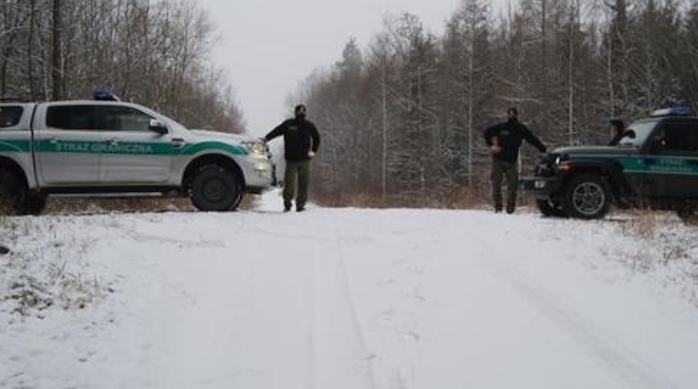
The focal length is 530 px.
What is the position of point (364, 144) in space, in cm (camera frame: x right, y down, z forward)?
(133, -424, 4470)

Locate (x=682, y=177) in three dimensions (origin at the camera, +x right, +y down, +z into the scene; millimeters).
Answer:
(5927, -305, 9049)

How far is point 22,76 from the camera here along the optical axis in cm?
1798

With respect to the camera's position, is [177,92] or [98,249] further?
[177,92]

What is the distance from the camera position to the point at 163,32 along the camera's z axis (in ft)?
87.3

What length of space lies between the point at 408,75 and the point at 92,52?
18243mm

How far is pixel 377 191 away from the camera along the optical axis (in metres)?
35.9

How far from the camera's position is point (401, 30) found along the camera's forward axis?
35.0m

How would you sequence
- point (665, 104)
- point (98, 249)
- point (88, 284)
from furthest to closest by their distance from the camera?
point (665, 104), point (98, 249), point (88, 284)

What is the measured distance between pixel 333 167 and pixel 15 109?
41.8 meters

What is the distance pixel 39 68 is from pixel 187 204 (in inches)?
251

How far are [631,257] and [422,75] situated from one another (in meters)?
28.4

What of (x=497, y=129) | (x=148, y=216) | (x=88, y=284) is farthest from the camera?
(x=497, y=129)

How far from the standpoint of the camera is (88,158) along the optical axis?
8.94 metres

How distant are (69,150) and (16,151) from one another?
2.38 feet

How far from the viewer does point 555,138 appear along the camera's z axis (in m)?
25.9

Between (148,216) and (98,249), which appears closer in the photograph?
(98,249)

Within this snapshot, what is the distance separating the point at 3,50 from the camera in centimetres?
1672

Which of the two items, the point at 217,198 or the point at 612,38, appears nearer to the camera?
the point at 217,198

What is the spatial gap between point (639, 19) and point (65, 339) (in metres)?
33.7

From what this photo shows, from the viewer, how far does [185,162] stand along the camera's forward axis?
30.6ft

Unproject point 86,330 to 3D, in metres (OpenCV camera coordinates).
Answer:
(-1.93, 1.01, 4.11)

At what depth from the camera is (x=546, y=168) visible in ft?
31.8
